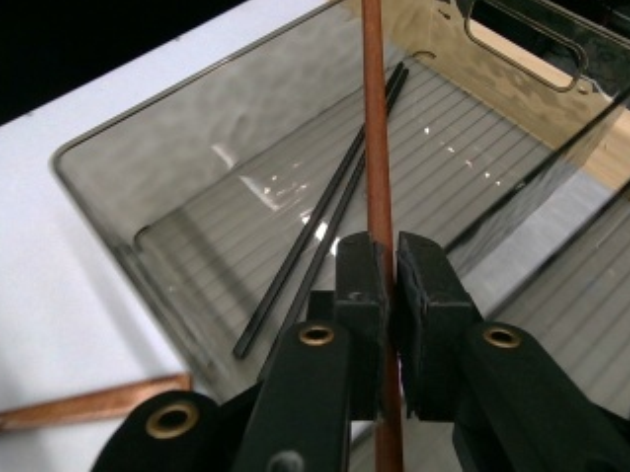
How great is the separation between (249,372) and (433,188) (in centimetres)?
15.2

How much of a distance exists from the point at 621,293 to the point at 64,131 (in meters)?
0.373

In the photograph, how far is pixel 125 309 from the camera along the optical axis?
244 mm

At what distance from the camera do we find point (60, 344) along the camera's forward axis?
237mm

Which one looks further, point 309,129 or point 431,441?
point 309,129

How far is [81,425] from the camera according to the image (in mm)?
216

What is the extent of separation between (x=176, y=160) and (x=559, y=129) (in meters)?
0.239

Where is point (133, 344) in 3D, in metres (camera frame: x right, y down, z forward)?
(-0.096, 0.058, 0.233)

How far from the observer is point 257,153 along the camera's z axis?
289 millimetres

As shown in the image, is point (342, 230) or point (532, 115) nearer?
point (342, 230)

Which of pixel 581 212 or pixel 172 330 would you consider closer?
pixel 172 330

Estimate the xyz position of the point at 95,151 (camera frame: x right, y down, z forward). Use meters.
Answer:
(-0.105, -0.041, 0.213)

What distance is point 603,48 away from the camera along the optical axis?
221 mm

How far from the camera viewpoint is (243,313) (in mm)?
236

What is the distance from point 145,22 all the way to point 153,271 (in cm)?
25.1

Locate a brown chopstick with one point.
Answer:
(376, 137)

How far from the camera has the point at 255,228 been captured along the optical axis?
261 mm

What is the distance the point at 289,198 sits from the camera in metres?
0.270
